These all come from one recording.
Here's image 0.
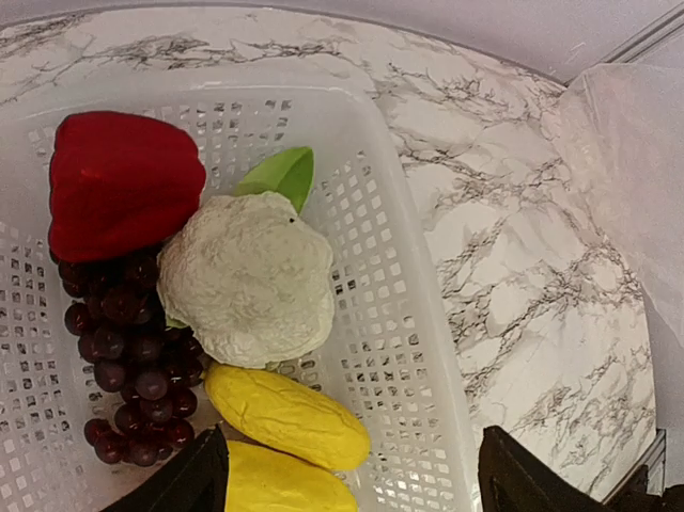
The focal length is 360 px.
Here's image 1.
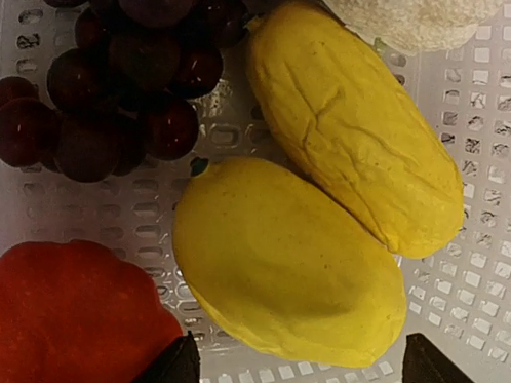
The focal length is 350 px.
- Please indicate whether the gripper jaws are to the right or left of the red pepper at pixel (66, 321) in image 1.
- Right.
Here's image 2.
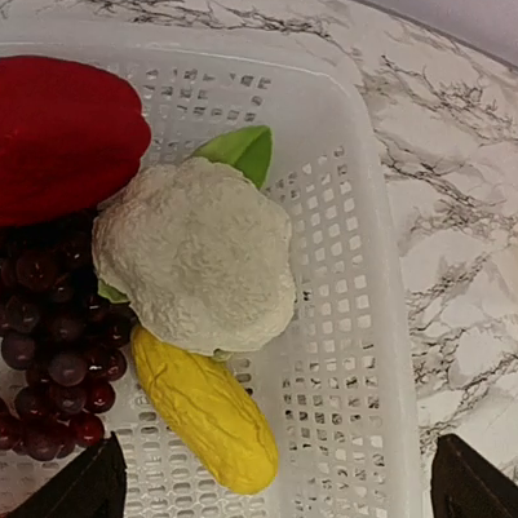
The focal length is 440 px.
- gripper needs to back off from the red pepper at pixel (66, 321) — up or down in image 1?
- Down.
